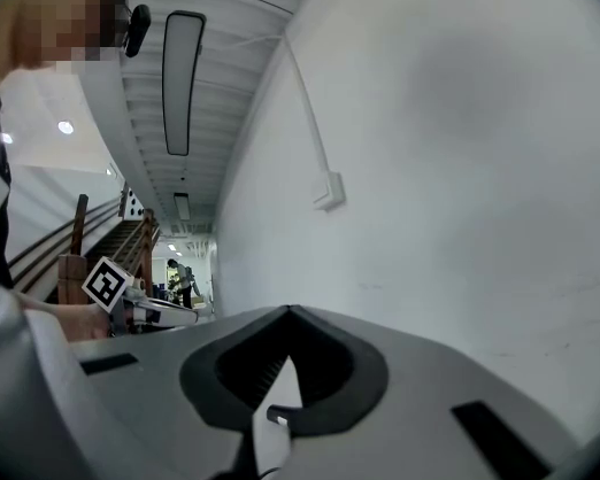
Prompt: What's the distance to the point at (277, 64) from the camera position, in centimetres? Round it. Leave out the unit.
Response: 73

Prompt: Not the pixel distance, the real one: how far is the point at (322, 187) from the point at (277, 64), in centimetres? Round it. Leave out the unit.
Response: 97

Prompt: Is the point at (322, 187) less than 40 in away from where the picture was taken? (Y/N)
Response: Y

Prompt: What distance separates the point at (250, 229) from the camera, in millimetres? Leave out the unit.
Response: 1169

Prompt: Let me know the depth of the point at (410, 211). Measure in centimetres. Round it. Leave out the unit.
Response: 30

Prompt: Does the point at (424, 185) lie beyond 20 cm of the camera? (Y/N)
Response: Y

